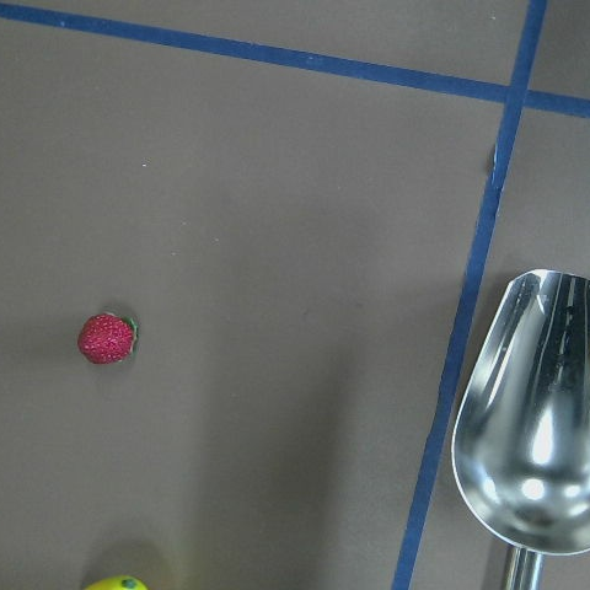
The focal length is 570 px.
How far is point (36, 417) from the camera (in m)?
0.375
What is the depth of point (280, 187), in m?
0.347
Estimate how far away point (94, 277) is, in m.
0.366
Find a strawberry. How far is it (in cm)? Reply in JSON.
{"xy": [106, 338], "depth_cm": 34.0}
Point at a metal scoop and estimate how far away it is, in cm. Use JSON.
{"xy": [548, 436], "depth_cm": 30.9}
